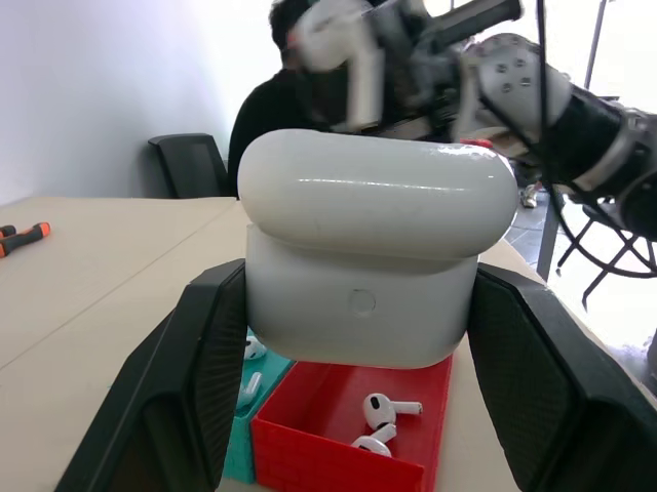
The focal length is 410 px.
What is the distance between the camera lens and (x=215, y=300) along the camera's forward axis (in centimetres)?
7.5

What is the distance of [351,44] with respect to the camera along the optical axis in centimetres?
17.6

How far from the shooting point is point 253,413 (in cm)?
19.2

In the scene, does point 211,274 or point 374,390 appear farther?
point 374,390

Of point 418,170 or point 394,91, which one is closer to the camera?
point 418,170

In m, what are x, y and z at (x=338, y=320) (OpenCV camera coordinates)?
(0.002, 0.016, 0.087)

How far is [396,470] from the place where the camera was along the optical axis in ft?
0.49

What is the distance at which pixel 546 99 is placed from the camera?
0.24 meters

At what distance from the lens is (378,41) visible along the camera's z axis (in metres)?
0.17

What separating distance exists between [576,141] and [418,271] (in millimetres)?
231

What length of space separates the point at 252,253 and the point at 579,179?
259mm

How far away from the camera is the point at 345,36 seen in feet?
0.58

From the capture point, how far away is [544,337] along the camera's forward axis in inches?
2.54

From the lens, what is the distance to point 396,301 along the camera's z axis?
0.09m

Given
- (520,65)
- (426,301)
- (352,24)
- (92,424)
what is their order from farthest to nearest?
(520,65)
(352,24)
(426,301)
(92,424)

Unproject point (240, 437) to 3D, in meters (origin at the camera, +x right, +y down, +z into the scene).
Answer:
(-0.041, 0.089, 0.189)

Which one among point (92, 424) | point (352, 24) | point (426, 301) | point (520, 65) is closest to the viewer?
point (92, 424)

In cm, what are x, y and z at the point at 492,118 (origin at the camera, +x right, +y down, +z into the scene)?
(10.2, -8.1, 25.0)

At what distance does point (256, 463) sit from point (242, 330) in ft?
0.43

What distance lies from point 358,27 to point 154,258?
38.9 cm

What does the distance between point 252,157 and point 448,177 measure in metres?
0.04

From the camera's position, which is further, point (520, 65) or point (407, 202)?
point (520, 65)
